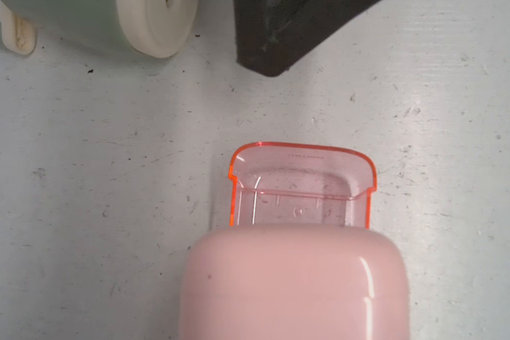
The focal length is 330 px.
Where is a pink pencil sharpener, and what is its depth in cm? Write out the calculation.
Position in the image: (294, 320)
Opposite edges: (178, 329), (409, 329)
Span in pixels = 409 - 178 = 231 px
Real span ~ 5.2 cm
Depth = focal length * real span / span in pixels = 330 * 5.2 / 231 = 7.4 cm
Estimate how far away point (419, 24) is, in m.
0.169
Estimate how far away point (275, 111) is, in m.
0.162
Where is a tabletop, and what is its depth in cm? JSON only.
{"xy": [32, 202], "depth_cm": 15.8}
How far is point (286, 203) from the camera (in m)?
0.153
